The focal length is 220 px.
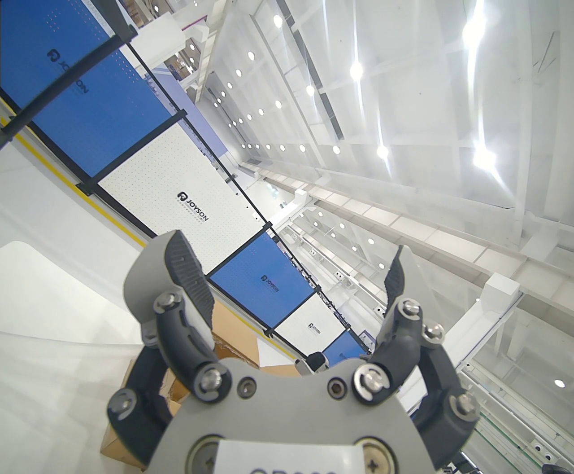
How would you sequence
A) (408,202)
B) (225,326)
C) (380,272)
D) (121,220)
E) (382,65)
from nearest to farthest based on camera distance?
(225,326) → (121,220) → (382,65) → (408,202) → (380,272)

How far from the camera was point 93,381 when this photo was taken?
37.7 centimetres

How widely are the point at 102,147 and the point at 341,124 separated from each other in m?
10.755

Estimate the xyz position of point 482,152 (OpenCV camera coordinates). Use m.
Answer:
(6.479, -2.905, 6.963)

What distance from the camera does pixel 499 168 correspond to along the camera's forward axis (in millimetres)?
6864

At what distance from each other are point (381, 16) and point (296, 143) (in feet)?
25.859

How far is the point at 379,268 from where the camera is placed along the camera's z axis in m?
11.885

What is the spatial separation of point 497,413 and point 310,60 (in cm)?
1840.2

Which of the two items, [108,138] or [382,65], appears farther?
[382,65]

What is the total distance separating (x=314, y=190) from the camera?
13.965m

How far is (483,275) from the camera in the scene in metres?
7.652

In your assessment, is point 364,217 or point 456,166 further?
point 364,217

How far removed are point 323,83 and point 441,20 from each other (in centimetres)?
531.9

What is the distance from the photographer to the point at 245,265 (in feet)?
9.473

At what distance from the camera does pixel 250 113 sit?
14.670m

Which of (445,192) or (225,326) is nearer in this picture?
(225,326)

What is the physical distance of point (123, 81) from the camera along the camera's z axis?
66.14 inches

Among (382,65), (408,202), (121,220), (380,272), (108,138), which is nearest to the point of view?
(108,138)

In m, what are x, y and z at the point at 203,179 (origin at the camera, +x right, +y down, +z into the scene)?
(-0.960, -0.619, 2.268)

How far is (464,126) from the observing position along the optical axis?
690.8cm

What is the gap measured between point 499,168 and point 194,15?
47.615 feet

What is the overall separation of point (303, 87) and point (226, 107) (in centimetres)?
657.0

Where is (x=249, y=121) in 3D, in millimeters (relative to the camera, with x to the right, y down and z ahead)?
(-3106, -8111, 14885)
